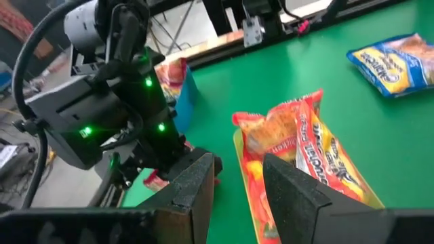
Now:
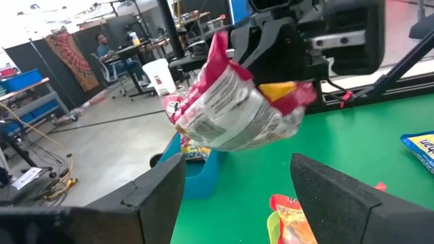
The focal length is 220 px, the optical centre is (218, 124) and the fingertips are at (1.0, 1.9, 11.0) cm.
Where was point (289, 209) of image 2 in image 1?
[249, 121]
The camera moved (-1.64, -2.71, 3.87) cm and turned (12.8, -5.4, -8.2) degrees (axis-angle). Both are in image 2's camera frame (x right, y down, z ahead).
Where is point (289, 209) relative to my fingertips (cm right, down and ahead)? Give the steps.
Match in image 1: (249, 121)
Lens distortion: small
Without the rotation = (249, 121) rotated by (-12.8, 5.4, 8.2) degrees = (268, 177)
Shift in y = 177 - 209 = -32 px
Pixels from centre = 177 - 124 = 53 px
Depth = (focal length · move down - pixels from centre · move ahead) / shift = (220 · (-2.71) - 53 · 3.87) / (-32) = (-596.2 - 205.11) / (-32) = -801.31 / (-32) = 25.0 cm
Right of the camera = (x - centre x) · depth / focal length = (289 - 218) · 25.0 / 220 = 8.1 cm
Down from the camera = (y - centre y) · depth / focal length = (209 - 124) · 25.0 / 220 = 9.7 cm
Offset = (right, down, depth) - fingertips = (8.1, 9.7, 25.0) - (1.0, 1.9, 11.0) = (7.1, 7.8, 14.0) cm
Would closing now pinch that exact spot? no
